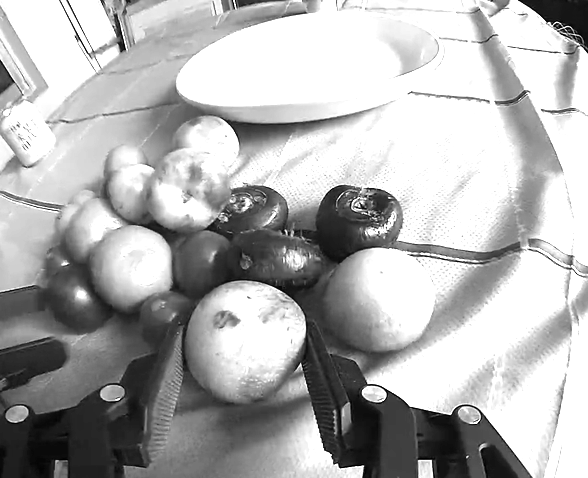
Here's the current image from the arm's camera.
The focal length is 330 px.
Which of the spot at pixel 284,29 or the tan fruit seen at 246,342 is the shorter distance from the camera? tan fruit seen at 246,342
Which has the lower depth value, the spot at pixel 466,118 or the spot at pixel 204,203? spot at pixel 204,203
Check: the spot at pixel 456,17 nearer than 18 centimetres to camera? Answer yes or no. No
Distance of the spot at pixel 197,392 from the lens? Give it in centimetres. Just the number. 12.6
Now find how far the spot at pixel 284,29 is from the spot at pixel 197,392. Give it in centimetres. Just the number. 40.1
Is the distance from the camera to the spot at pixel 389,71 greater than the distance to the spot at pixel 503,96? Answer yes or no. Yes
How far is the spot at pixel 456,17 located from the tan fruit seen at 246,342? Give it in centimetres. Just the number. 54.6
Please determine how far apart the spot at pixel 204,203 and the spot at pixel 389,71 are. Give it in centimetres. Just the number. 22.8
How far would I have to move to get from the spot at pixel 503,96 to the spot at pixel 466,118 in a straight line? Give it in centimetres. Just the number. 6.1
